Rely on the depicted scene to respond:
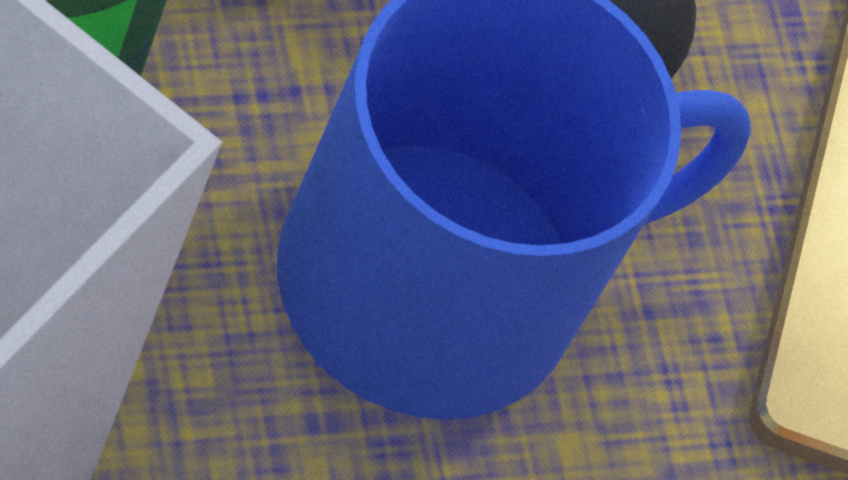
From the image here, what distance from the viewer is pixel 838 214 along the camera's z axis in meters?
1.06

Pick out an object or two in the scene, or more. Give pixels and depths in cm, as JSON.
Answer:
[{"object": "mug", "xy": [496, 164], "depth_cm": 104.9}]

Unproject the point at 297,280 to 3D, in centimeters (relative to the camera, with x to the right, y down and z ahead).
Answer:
(-3.6, 1.1, 100.2)

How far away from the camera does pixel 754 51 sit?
109.9 cm

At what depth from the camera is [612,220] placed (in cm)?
100.2

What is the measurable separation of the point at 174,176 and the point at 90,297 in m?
0.03

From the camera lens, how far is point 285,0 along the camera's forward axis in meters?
1.07

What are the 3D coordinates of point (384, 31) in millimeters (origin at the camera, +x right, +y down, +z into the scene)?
(-11, -56, 957)

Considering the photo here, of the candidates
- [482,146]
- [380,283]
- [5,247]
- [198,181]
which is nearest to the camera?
[198,181]

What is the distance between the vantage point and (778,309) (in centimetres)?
104.7

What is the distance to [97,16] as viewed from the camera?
94.2 centimetres

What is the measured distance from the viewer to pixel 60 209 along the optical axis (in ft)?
2.75

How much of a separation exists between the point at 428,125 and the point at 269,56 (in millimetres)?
54

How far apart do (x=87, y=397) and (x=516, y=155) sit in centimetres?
22.6

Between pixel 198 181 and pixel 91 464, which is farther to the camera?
pixel 91 464

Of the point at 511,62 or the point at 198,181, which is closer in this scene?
the point at 198,181

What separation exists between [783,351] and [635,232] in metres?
0.11

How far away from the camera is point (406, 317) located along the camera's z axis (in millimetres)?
966
